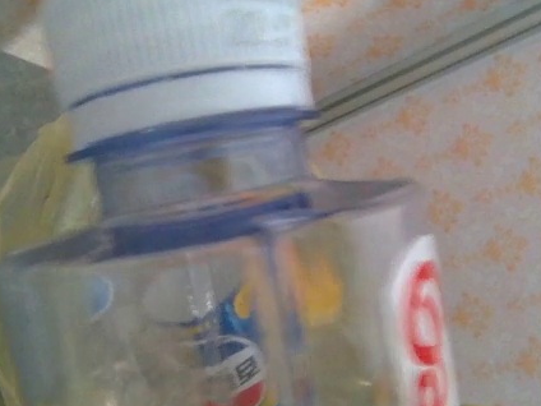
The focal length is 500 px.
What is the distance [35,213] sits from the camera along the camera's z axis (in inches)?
7.46

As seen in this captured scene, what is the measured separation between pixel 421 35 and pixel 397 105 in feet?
0.346

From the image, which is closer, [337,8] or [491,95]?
[337,8]

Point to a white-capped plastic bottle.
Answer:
(241, 319)

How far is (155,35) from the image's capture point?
7.1 centimetres

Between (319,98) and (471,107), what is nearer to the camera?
(471,107)

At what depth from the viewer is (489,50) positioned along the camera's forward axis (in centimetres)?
66.0

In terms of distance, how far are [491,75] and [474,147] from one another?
9.4 centimetres

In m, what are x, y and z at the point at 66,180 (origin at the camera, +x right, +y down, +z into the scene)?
(-0.077, -0.008, 0.191)

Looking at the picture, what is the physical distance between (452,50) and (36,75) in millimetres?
508

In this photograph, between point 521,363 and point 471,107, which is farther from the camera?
point 471,107

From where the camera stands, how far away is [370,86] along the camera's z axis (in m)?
0.726

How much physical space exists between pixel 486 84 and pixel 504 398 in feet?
1.315

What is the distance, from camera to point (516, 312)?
606mm

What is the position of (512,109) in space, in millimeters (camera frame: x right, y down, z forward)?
(307, -118, 643)

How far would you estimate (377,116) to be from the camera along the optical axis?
0.745 m

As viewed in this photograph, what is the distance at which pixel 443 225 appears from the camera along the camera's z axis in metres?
0.670

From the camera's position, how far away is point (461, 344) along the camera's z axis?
635mm
